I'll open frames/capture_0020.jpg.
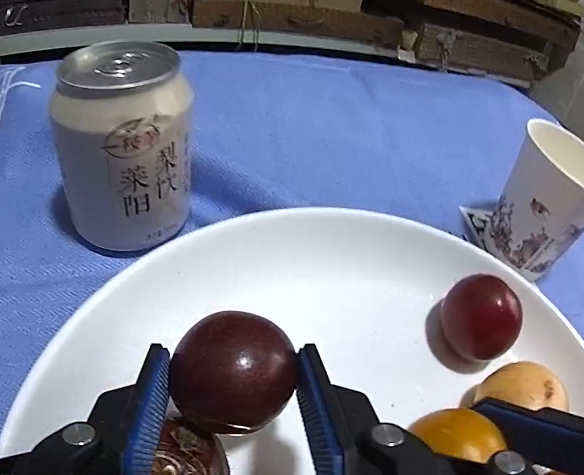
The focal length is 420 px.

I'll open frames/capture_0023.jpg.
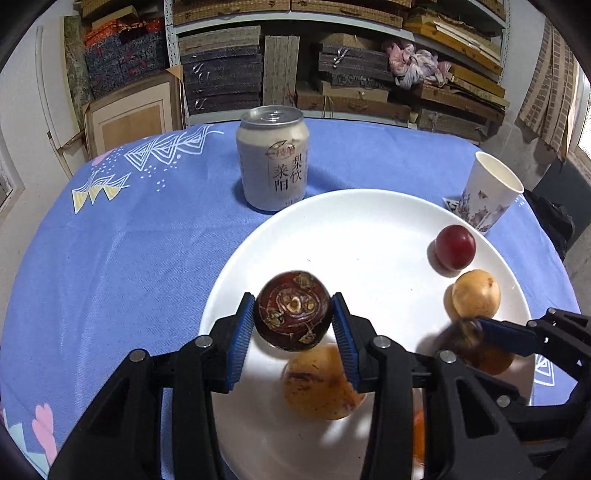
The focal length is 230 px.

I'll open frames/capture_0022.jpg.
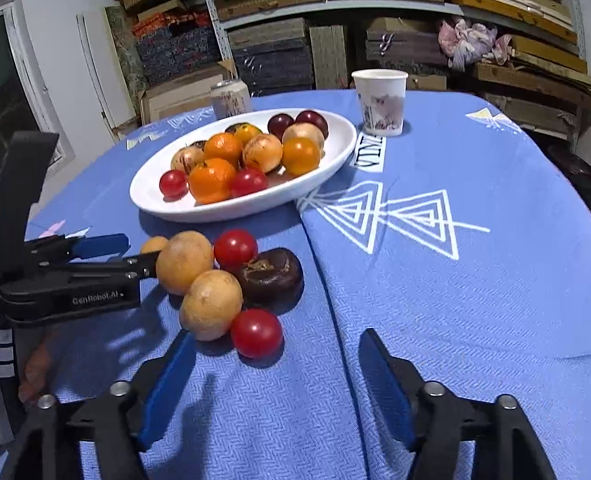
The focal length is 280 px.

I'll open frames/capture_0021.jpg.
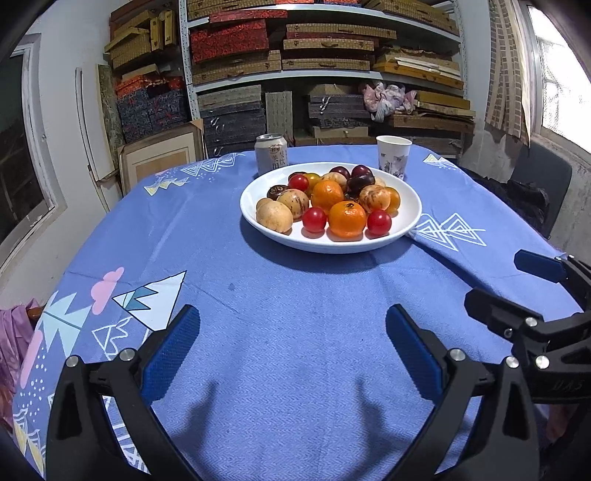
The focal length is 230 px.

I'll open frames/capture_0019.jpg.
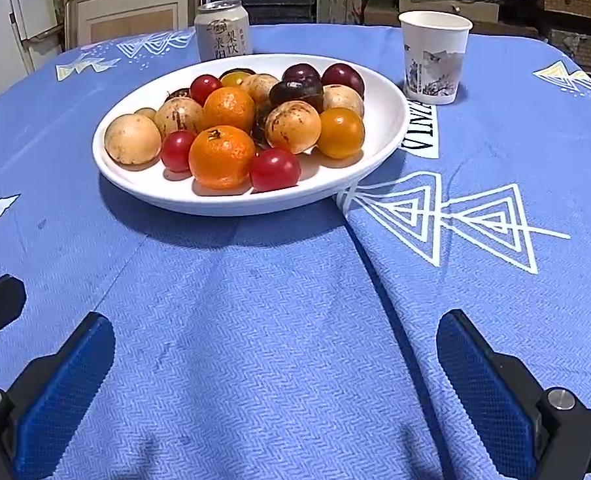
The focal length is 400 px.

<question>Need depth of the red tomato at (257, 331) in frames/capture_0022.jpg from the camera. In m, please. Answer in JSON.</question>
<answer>{"value_m": 0.131}</answer>
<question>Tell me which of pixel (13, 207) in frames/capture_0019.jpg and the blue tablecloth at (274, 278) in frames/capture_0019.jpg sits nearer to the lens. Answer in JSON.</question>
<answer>{"value": "blue tablecloth at (274, 278) in frames/capture_0019.jpg"}</answer>
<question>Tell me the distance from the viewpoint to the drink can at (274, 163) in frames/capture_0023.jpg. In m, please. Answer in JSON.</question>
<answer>{"value_m": 0.175}</answer>
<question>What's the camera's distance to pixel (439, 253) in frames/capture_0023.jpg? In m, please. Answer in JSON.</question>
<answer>{"value_m": 0.162}</answer>
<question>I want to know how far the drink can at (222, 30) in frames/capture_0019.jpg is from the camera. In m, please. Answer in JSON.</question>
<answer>{"value_m": 0.404}</answer>
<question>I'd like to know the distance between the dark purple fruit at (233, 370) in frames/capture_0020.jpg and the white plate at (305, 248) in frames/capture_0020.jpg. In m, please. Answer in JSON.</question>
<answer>{"value_m": 0.086}</answer>
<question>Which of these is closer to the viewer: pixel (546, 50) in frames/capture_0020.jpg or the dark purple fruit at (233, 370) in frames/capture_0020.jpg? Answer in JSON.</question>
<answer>{"value": "dark purple fruit at (233, 370) in frames/capture_0020.jpg"}</answer>
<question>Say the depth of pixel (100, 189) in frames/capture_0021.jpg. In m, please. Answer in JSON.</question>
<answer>{"value_m": 1.043}</answer>
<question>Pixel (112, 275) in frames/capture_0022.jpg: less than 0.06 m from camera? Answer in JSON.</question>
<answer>{"value": false}</answer>
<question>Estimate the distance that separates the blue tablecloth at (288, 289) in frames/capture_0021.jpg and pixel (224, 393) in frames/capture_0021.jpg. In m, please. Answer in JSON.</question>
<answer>{"value_m": 0.117}</answer>
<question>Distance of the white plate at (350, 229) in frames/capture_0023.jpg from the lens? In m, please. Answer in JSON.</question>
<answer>{"value_m": 0.182}</answer>
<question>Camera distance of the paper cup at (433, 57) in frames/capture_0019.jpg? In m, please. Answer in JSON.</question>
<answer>{"value_m": 0.335}</answer>
